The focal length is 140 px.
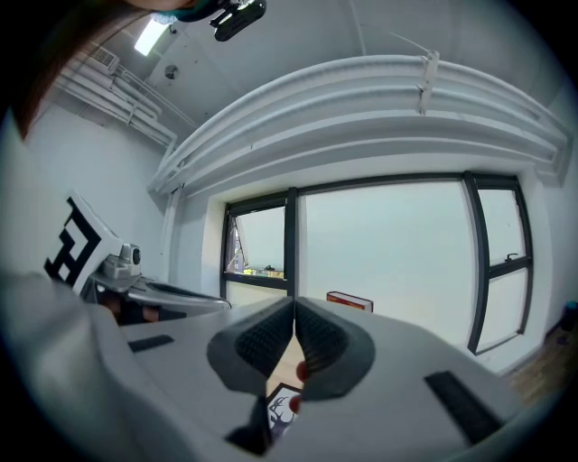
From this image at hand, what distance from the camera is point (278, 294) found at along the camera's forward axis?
3.909ft

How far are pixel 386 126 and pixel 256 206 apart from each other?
135.6 centimetres

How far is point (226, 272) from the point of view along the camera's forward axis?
1.453 metres

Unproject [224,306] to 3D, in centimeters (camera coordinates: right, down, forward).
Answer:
(-7.0, 7.9, 11.9)

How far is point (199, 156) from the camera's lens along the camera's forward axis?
1.032 meters

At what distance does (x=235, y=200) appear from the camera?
5.115 ft

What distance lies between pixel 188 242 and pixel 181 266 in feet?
1.189

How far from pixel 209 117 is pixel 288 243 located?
2378 mm

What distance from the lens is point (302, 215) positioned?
1.276m

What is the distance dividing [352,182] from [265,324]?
122.2 cm

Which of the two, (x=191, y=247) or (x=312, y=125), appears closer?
(x=312, y=125)

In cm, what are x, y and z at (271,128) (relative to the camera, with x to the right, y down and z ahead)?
(-14.9, -68.5, 79.3)

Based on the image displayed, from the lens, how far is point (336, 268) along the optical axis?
1.069 m

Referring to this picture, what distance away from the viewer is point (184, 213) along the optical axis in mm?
1647

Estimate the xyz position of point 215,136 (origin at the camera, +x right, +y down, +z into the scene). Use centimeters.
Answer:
(-61.4, -73.0, 86.1)

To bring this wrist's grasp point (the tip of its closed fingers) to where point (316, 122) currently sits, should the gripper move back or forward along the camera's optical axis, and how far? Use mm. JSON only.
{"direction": "forward", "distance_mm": 632}

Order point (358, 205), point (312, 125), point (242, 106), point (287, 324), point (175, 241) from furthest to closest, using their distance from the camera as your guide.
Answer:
point (175, 241) → point (358, 205) → point (312, 125) → point (242, 106) → point (287, 324)

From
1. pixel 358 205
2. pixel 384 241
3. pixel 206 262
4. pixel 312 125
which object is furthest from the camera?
pixel 206 262

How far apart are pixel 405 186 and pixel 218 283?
2.124 metres

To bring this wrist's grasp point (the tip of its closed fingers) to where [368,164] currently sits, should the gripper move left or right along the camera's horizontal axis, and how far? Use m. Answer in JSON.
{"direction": "right", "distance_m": 0.549}

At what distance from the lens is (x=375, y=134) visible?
30.08 inches

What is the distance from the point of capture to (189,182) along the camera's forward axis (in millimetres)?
1477

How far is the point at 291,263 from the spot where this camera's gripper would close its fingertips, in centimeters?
105.3

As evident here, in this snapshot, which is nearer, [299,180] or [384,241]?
[384,241]

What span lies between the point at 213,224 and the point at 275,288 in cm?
100.3

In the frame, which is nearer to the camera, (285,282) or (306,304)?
(306,304)

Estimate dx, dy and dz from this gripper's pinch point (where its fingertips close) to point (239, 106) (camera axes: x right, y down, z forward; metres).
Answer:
(-0.312, -0.783, 0.508)
